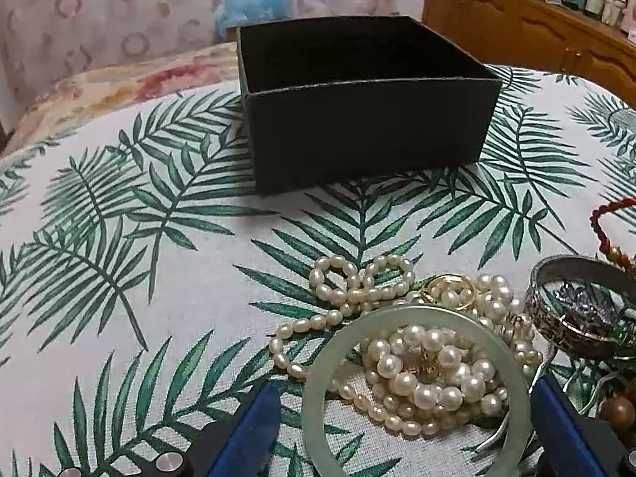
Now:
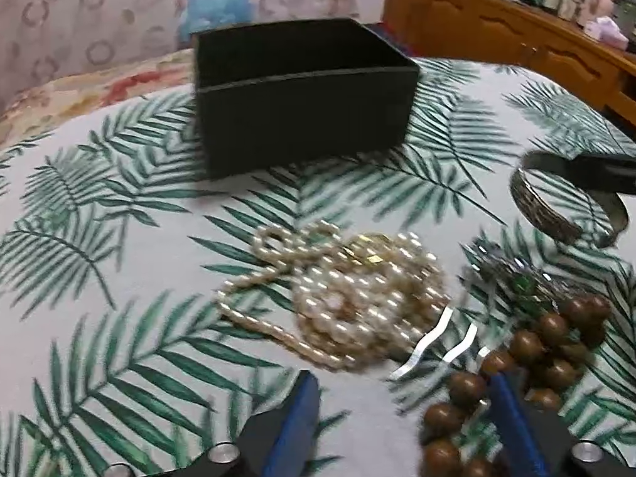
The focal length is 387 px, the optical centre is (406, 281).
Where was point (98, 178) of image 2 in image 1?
[127, 186]
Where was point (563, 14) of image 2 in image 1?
[606, 19]
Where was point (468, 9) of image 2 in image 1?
[510, 11]
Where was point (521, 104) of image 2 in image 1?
[585, 119]
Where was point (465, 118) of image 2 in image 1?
[533, 132]
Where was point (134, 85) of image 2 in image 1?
[169, 79]
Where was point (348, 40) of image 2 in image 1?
[413, 42]
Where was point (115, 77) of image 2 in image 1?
[150, 70]
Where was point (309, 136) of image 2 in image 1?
[372, 150]
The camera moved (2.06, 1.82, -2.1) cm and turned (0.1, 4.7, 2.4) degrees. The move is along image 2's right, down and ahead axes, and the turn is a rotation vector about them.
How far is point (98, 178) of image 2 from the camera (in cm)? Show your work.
Match in image 1: (127, 186)
Lens distortion: too large to triangulate
Estimated depth ≈ 18.0 cm
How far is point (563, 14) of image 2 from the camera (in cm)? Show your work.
Match in image 1: (606, 19)
Lens distortion: too large to triangulate
Estimated depth ≈ 130.4 cm
